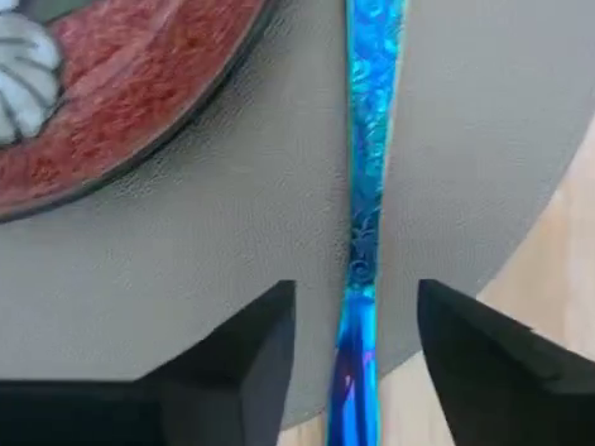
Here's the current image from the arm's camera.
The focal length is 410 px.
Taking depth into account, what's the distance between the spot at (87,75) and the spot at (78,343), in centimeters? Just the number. 8.8
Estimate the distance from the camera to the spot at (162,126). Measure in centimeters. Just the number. 12.3
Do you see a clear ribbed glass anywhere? no
